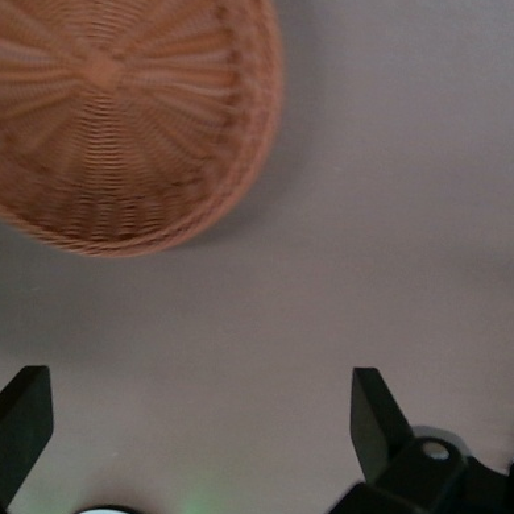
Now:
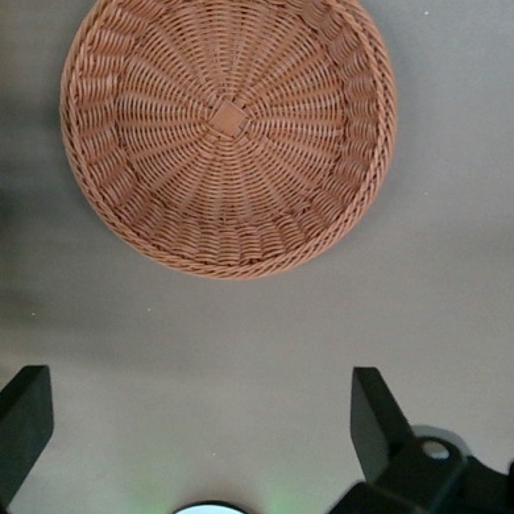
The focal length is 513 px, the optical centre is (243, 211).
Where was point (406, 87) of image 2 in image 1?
[309, 40]
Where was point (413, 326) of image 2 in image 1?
[327, 324]
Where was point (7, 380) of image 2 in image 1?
out of view
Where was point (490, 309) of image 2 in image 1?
[417, 309]
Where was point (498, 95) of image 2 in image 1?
[420, 52]
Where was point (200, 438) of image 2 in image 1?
[99, 435]
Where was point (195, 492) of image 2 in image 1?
[96, 494]
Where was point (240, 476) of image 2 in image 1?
[143, 480]
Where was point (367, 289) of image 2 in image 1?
[273, 278]
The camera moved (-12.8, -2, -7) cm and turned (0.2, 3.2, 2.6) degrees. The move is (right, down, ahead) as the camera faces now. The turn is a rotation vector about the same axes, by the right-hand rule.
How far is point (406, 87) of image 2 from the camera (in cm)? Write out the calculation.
In image 1: (309, 40)
Lens distortion: small
With the camera's turn undone = (309, 40) rotated by (-0.2, -3.2, -2.6) degrees = (272, 41)
Disparity in x = 272 - 406 = -134 px
Pixels from centre = 272 - 243 = 29 px
Depth = (focal length × move right - pixels from centre × move ahead) / disparity = (513 × (-12.8) - 29 × (-7)) / (-134) = (-6566.4 - (-203)) / (-134) = -6363.4 / (-134) = 47.5 cm
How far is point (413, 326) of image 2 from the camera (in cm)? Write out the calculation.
In image 1: (327, 324)
Lens distortion: small
With the camera's turn undone = (327, 324) rotated by (-0.2, -3.2, -2.6) degrees = (303, 322)
Disparity in x = 303 - 413 = -110 px
Pixels from centre = 303 - 243 = 60 px
Depth = (focal length × move right - pixels from centre × move ahead) / disparity = (513 × (-12.8) - 60 × (-7)) / (-110) = (-6566.4 - (-420)) / (-110) = -6146.4 / (-110) = 55.9 cm
